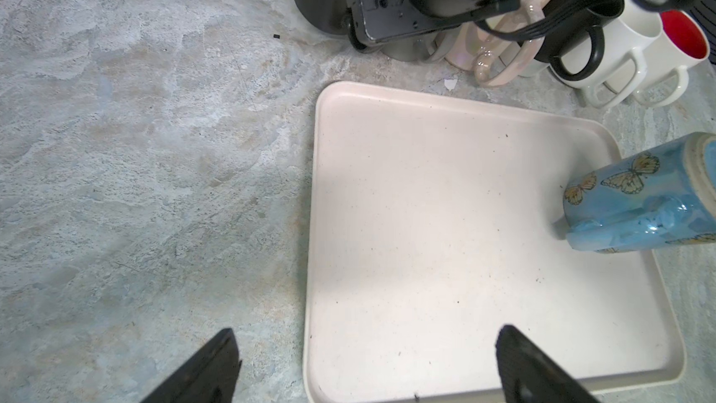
Question: how far from the beige rectangular tray @ [440, 258] are the gripper tips right now
Answer: Close to 18.3 cm.

Question: If I wanted my jaws lined up with the blue butterfly mug @ [683, 194], how far would I slide sideways?
Answer: Roughly 25.1 cm right for the blue butterfly mug @ [683, 194].

Question: fingertips to the blue butterfly mug @ [683, 194], forward component along the tool axis only?
Answer: 13.0 cm in the pointing direction.

